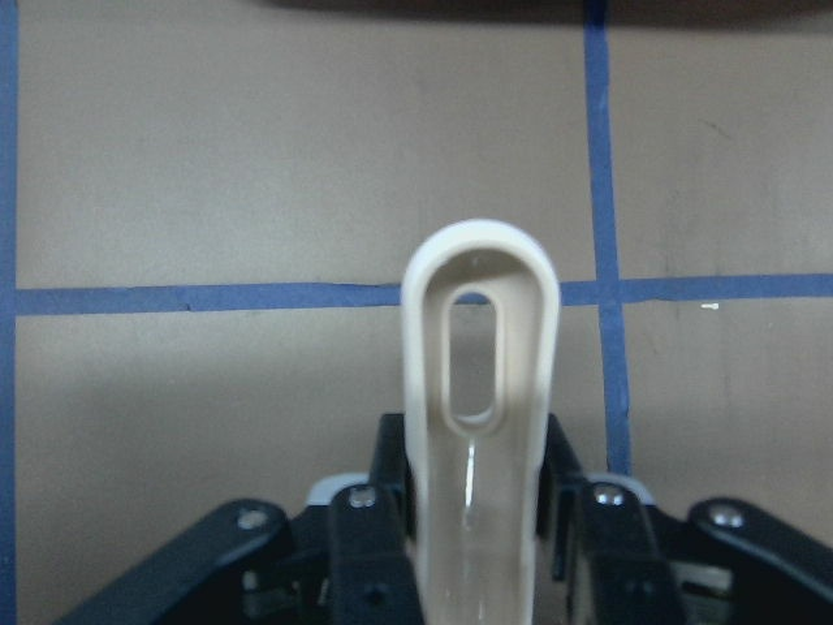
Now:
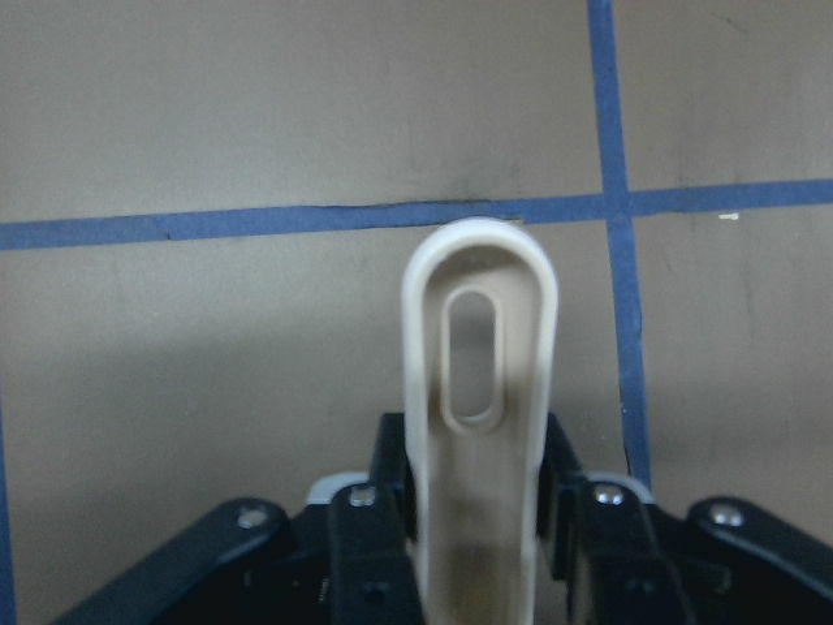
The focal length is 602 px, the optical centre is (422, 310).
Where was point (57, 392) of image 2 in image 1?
[74, 455]
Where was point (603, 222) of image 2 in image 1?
[595, 307]
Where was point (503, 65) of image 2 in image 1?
[508, 159]
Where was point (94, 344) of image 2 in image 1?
[112, 409]
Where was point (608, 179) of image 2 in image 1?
[601, 267]
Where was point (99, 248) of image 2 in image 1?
[121, 316]
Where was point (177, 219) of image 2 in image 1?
[198, 292]
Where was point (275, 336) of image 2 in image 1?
[286, 406]
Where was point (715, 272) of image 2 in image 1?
[696, 357]
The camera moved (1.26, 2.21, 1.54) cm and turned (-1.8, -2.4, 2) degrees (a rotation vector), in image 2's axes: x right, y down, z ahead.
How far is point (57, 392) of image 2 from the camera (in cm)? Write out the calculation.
Same point in image 1: (74, 455)
Lens distortion: small
Without the rotation = (74, 455) rotated by (1.8, 2.4, -2) degrees = (114, 443)
Shift in x = 114 - 57 = 57 px
Pixels from centre = 114 - 422 = -308 px
Depth = (focal length * move right - pixels from centre * move ahead) / shift = (602 * 1.26 - (-308) * 1.54) / 57 = (758.52 - (-474.32)) / 57 = 1232.84 / 57 = 21.6 cm
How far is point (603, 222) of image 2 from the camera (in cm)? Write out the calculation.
Same point in image 1: (595, 307)
Lens distortion: small
Without the rotation = (595, 307) rotated by (1.8, 2.4, -2) degrees = (622, 281)
Shift in y = 281 - 222 = 59 px
Pixels from centre = 281 - 310 = -29 px
Depth = (focal length * move down - pixels from centre * move ahead) / shift = (602 * 2.21 - (-29) * 1.54) / 59 = (1330.42 - (-44.66)) / 59 = 1375.08 / 59 = 23.3 cm
